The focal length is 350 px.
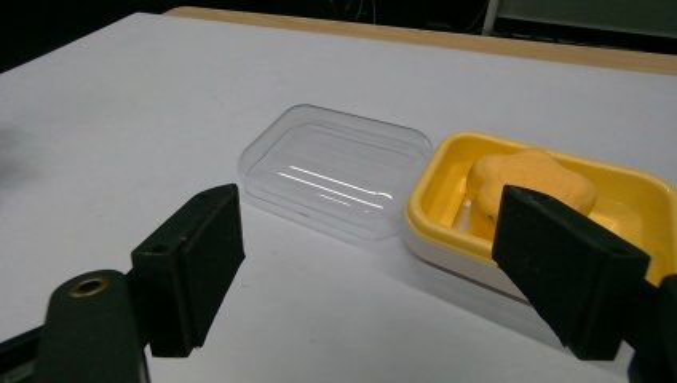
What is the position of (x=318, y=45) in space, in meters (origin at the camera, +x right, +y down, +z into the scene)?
(-0.024, -0.179, 0.426)

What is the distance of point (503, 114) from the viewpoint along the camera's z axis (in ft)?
0.984

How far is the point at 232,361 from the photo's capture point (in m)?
0.175

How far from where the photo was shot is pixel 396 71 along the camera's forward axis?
0.367 meters

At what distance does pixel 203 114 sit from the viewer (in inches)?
13.37

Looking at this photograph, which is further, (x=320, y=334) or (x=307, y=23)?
(x=307, y=23)

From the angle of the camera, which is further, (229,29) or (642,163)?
(229,29)

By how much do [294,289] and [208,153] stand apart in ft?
0.509

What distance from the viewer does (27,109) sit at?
379mm

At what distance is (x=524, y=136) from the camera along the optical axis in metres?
0.278

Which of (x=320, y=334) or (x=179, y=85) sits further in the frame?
(x=179, y=85)

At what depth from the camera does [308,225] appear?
0.232 m

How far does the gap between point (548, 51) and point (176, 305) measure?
1.519 ft

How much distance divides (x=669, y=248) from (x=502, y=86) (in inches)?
8.17

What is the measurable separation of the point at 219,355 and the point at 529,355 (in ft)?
0.506

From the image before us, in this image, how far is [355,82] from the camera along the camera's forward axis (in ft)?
1.169

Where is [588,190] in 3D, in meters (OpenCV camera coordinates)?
(0.130, 0.000, 0.179)

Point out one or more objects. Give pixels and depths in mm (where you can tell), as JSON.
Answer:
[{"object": "yellow soap dish", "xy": [431, 179], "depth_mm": 207}, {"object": "clear plastic lid", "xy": [336, 169]}, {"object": "orange flower-shaped soap", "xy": [532, 177], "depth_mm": 184}]
